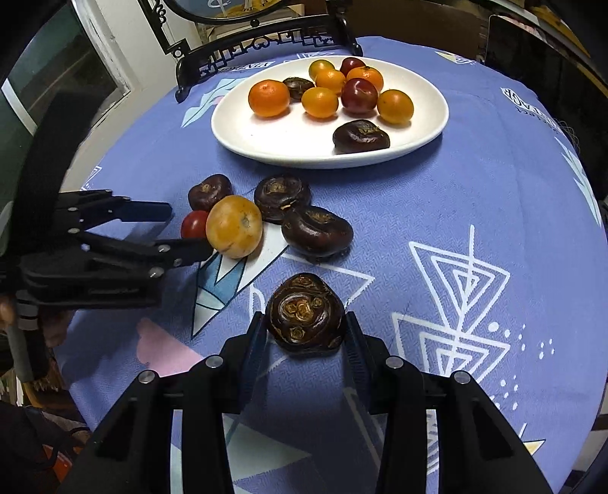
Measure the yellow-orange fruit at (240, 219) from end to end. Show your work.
True size ≈ 4.0 cm
Edge pixels: (218, 251), (253, 202)
Size in pixels = sqrt((253 - 218)^2 + (251 - 202)^2) = 60 px
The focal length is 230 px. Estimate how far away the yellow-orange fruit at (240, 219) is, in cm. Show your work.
Distance from the camera = focal length * true size / size in pixels = 230 * 4.0 / 60 = 15.3 cm
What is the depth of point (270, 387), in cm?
12.5
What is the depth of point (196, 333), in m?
0.147
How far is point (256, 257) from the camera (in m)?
0.166
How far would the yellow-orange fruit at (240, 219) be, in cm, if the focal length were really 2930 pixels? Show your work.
Distance from the camera = focal length * true size / size in pixels = 2930 * 4.0 / 60 = 195.3 cm
